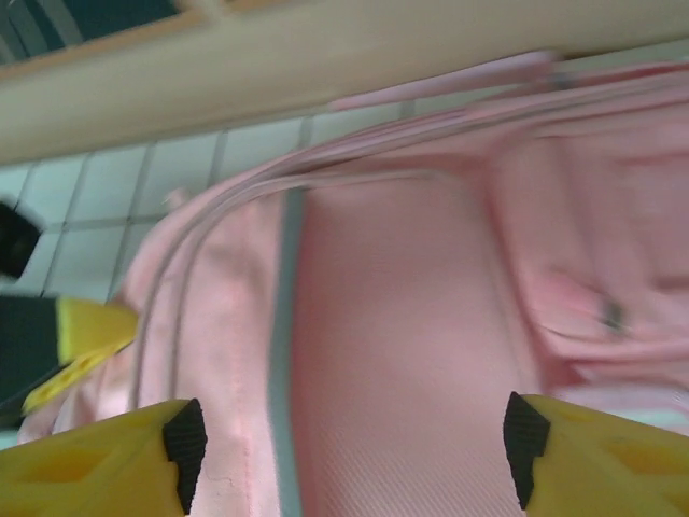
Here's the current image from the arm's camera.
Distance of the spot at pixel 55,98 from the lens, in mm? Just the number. 458
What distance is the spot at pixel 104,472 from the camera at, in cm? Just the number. 6.2
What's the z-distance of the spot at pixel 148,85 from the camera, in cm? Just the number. 42.9
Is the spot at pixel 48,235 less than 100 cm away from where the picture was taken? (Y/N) Y.
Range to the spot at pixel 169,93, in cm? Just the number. 43.4
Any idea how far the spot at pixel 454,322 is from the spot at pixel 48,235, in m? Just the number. 0.489
